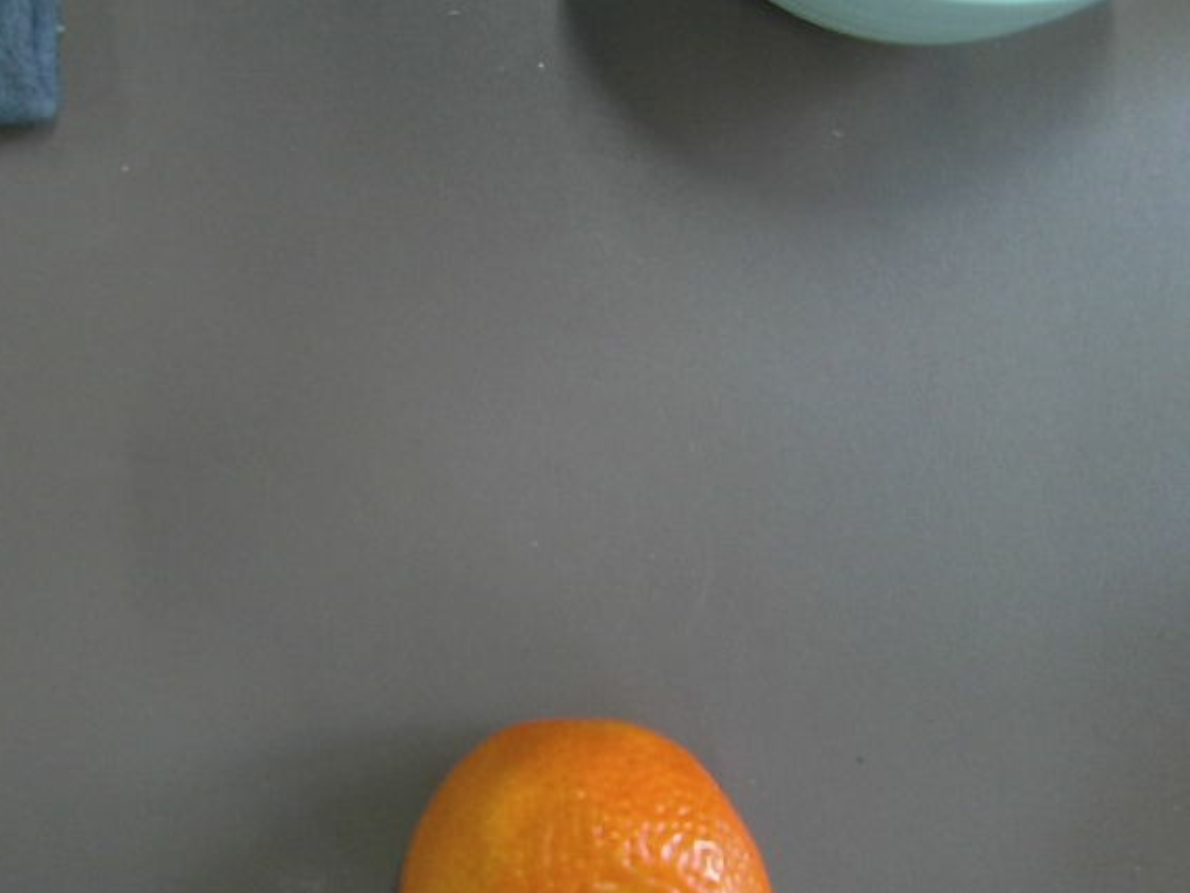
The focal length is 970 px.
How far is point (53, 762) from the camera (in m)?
0.219
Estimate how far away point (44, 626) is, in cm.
22.2
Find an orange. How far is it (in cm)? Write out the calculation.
Pixel: (569, 827)
Endpoints: (417, 828), (745, 828)
Apparent size = 745 - 417 = 328 px
Real size ≈ 6.1 cm
Depth = focal length · real size / apparent size = 970 · 6.1 / 328 = 18.0 cm
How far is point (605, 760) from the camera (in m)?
0.177
